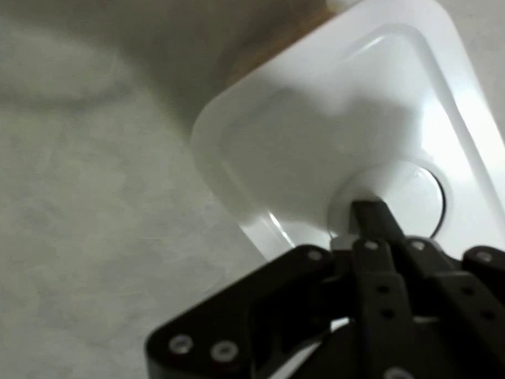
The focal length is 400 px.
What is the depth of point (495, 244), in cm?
18.1
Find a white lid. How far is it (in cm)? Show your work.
Pixel: (362, 103)
Opposite edges: (238, 220), (491, 116)
Apparent size = sqrt((491 - 238)**2 + (220 - 116)**2) = 274 px
Real size ~ 10.8 cm
Depth = focal length * real size / apparent size = 400 * 10.8 / 274 = 15.8 cm
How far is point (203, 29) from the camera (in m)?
0.287
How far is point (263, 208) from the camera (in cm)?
16.8
